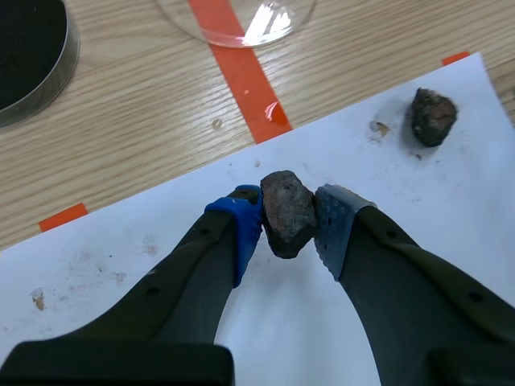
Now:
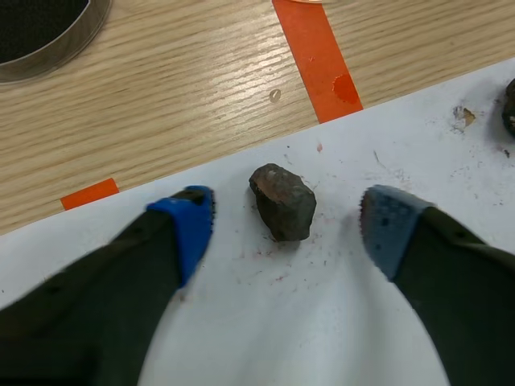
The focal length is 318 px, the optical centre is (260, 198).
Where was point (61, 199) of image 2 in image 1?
[39, 223]
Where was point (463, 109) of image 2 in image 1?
[377, 123]
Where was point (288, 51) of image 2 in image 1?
[226, 87]
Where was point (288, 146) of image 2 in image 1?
[230, 164]
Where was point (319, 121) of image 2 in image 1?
[256, 142]
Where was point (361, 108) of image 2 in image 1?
[291, 128]
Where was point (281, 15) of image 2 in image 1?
[218, 59]
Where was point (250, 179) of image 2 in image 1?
moved
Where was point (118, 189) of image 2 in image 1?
[87, 211]
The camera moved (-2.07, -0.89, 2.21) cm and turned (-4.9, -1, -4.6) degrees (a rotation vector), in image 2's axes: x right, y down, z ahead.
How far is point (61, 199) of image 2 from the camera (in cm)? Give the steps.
In image 1: (39, 223)
Lens distortion: small
Corrected for the turn = (39, 223) rotated by (4.9, 1, 4.6) degrees = (47, 178)
Shift in y = 178 - 199 = -21 px
Pixels from centre = 178 - 198 = -20 px
Depth = (focal length * move down - pixels from centre * move ahead) / shift = (318 * (-0.89) - (-20) * 2.21) / (-21) = (-283.02 - (-44.2)) / (-21) = -238.82 / (-21) = 11.4 cm
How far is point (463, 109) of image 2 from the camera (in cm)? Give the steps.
In image 1: (377, 123)
Lens distortion: small
Corrected for the turn = (377, 123) rotated by (4.9, 1, 4.6) degrees = (393, 103)
Shift in x = 393 - 463 = -70 px
Pixels from centre = 393 - 260 = 133 px
Depth = (focal length * move right - pixels from centre * move ahead) / shift = (318 * (-2.07) - 133 * 2.21) / (-70) = (-658.26 - 293.93) / (-70) = -952.19 / (-70) = 13.6 cm
